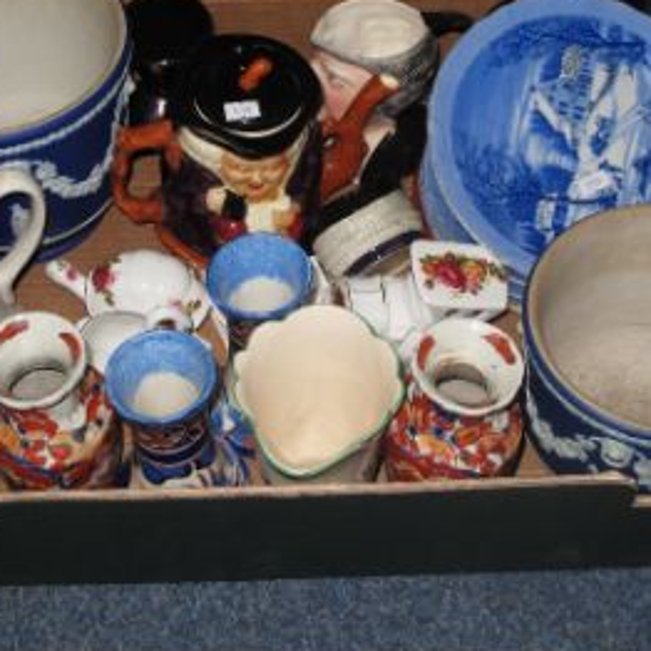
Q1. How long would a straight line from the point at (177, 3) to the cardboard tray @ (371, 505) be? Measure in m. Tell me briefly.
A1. 0.36 m or so.

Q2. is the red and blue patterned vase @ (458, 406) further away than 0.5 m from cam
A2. Yes.

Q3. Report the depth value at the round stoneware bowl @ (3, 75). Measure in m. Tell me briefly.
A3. Somewhere near 1.31 m.

